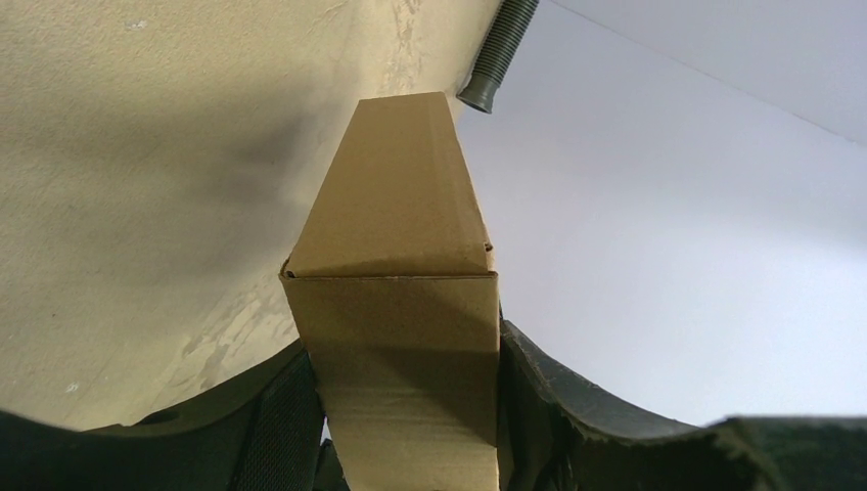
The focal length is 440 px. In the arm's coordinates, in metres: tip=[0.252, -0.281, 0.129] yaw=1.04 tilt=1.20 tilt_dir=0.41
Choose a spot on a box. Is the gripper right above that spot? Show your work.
Box: pixel (390, 278)
Spot straight below the gripper: (119, 174)
Gap right in the picture: about 0.008 m
Gap up in the picture: about 0.052 m, ignoring height (the point only appears below the landing spot because of the viewpoint)
Picture right, in the arm's axes = (cos(yaw), sin(yaw)) = (cos(1.04), sin(1.04)) = (0.506, 0.862)
Picture up, in the arm's axes = (-sin(yaw), cos(yaw)) = (-0.862, 0.506)
Move = gap right * picture right + gap up * picture up = 0.008 * (0.506, 0.862) + 0.052 * (-0.862, 0.506) = (-0.041, 0.033) m
New position = tip + move = (0.252, -0.281) + (-0.041, 0.033) = (0.211, -0.248) m
Length of the move = sqrt((-0.041)^2 + 0.033^2) = 0.053 m
Lined up (within 0.02 m)? 0.053 >= 0.02, so no
